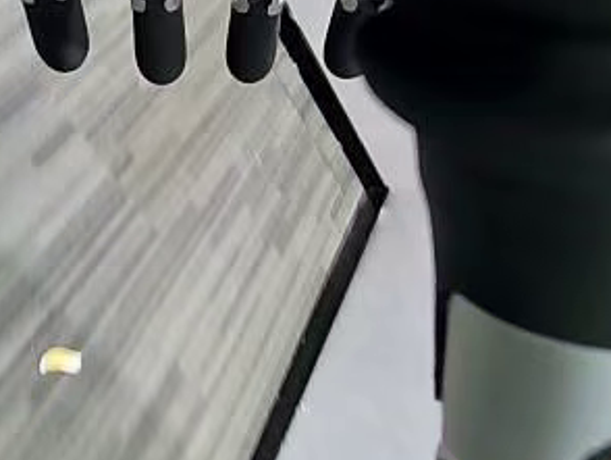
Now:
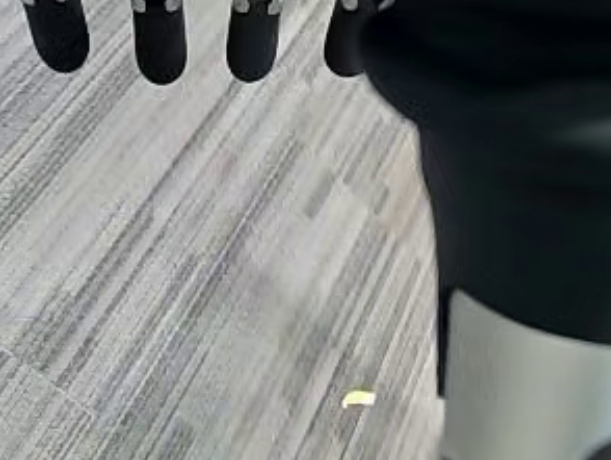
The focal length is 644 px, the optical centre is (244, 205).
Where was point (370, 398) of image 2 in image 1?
[75, 363]
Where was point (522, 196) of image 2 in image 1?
on the gripper
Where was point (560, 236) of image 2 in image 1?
on the gripper
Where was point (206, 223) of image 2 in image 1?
out of view
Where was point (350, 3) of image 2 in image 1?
on the gripper
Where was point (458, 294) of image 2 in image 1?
on the gripper
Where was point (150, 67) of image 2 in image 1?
on the gripper
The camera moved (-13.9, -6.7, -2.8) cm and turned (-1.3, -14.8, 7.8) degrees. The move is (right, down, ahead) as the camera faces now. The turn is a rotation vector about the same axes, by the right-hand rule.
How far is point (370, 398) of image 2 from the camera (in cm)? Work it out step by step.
In image 1: (75, 363)
Lens distortion: small
Without the rotation = (75, 363) rotated by (1.3, 14.8, -7.8) degrees = (266, 353)
Disparity in x = 266 - 370 = -104 px
Pixels from centre = 266 - 244 = 22 px
Depth = (focal length * move right - pixels from centre * move ahead) / disparity = (644 * (-13.9) - 22 * (-2.8)) / (-104) = (-8951.6 - (-61.6)) / (-104) = -8890 / (-104) = 85.5 cm
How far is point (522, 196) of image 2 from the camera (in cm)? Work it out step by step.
In image 1: it moves with the camera, so can't triangulate
Estimated depth ~ 6.2 cm
